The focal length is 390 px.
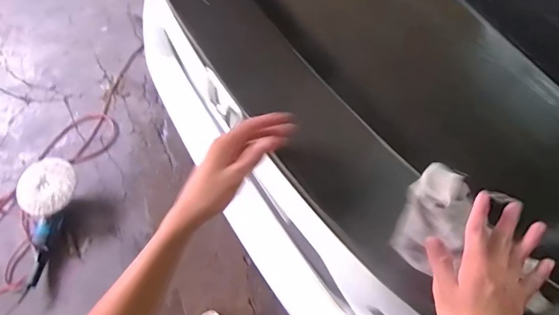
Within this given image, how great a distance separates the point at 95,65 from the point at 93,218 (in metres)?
0.73

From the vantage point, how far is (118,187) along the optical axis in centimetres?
148.1

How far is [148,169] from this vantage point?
5.063ft

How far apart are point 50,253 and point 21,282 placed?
0.12m

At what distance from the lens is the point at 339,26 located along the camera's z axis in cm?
70.0

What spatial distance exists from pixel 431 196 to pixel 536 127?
12.88 inches

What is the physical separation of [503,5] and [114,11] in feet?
5.84

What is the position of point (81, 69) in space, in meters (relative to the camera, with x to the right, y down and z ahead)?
(-0.883, -0.390, 1.740)

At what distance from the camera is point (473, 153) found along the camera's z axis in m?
0.71

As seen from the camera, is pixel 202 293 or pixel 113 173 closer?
pixel 202 293

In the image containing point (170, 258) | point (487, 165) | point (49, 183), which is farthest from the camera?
point (49, 183)

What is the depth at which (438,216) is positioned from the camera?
45.4 centimetres

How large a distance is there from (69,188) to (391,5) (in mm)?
1190

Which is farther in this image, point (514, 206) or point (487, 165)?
point (487, 165)

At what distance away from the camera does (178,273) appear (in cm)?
131.1

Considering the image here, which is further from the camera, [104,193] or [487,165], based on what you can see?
[104,193]

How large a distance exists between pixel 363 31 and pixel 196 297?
3.428ft

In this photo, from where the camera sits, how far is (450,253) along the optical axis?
420 millimetres

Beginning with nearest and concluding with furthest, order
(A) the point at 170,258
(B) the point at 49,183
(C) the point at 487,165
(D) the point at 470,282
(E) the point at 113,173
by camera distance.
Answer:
(D) the point at 470,282
(A) the point at 170,258
(C) the point at 487,165
(B) the point at 49,183
(E) the point at 113,173

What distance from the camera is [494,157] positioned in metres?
0.69

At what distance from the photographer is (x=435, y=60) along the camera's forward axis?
71.5cm

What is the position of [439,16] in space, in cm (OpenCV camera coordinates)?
(28.2, -24.8, 68.6)

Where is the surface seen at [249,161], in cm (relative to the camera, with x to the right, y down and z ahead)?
(-3.3, 0.5, 42.9)
